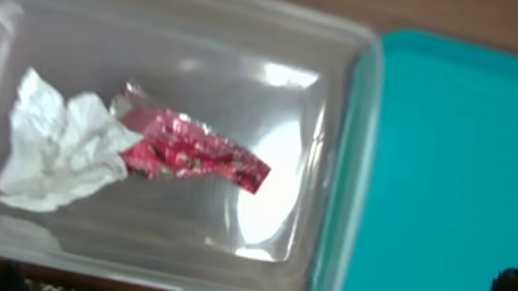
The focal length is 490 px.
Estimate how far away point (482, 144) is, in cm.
42.7
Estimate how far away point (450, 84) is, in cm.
42.9
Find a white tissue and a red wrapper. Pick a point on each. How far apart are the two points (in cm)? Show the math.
White tissue: at (72, 139), depth ~ 34.0 cm
Red wrapper: at (181, 151), depth ~ 36.0 cm
Difference in the image plane ~ 7.4 cm
Depth difference = 36.0 - 34.0 = 2.0 cm
Distance = sqrt(difference in the image plane**2 + depth difference**2) = sqrt(7.4**2 + 2.0**2) = 7.7 cm
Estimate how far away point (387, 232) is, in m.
0.406
